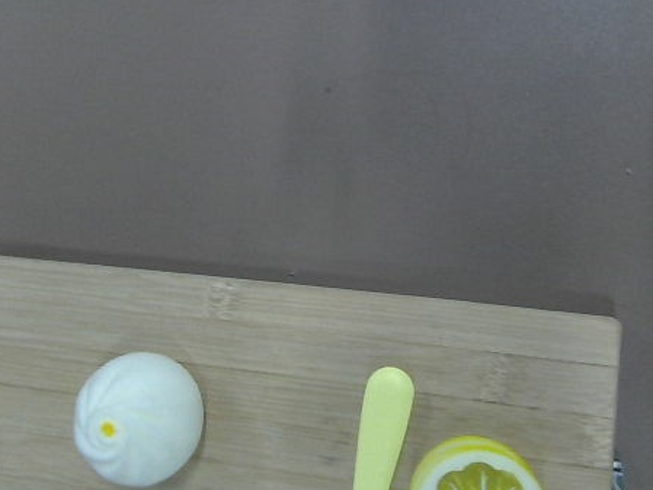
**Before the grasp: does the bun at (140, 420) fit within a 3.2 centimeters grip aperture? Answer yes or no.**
No

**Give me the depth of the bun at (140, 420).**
Looks like 294 millimeters.

